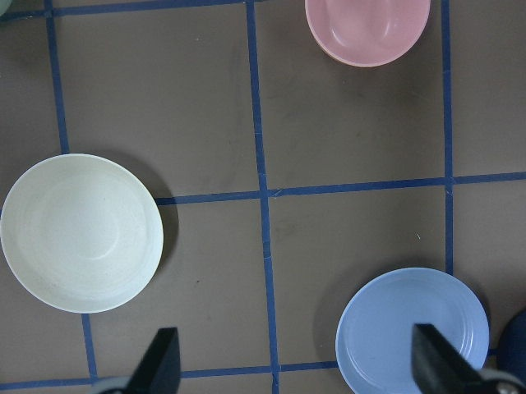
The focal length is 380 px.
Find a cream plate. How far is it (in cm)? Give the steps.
Location: (80, 233)
Edge pixels: (81, 153), (81, 313)
Size in pixels = 313 - 153 = 160 px
True size: about 20.3 cm
Distance = focal length * true size / size in pixels = 380 * 20.3 / 160 = 48.2 cm
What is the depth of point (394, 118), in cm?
48.1
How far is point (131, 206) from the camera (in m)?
0.483
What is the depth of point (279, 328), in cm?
51.1
